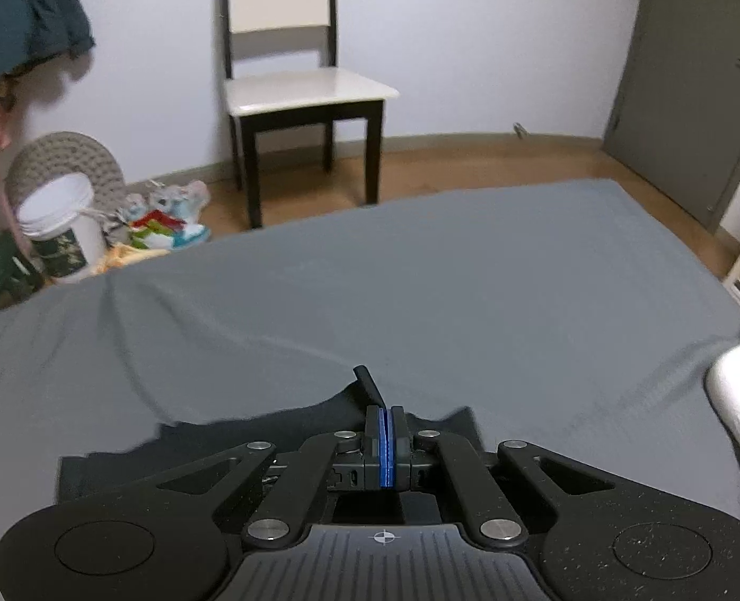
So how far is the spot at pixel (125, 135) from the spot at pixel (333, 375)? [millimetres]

1174 millimetres

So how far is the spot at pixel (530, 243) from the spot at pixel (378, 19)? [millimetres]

1111 millimetres

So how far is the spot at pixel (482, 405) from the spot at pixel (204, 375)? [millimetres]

176 millimetres

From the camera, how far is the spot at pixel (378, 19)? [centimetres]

105.4 centimetres

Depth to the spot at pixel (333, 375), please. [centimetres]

24.2 centimetres

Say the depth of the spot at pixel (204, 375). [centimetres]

23.4 centimetres

